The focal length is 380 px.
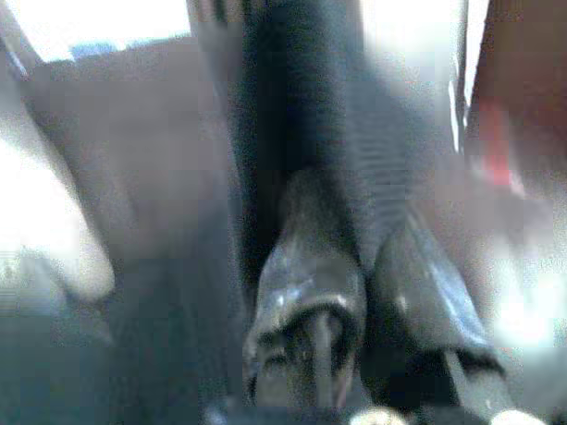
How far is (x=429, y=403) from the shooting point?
2.53 inches

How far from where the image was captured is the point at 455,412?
2.38 inches

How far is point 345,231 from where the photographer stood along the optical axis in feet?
0.194

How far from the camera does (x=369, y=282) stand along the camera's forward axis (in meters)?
0.058

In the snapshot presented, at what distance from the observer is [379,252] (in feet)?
0.187
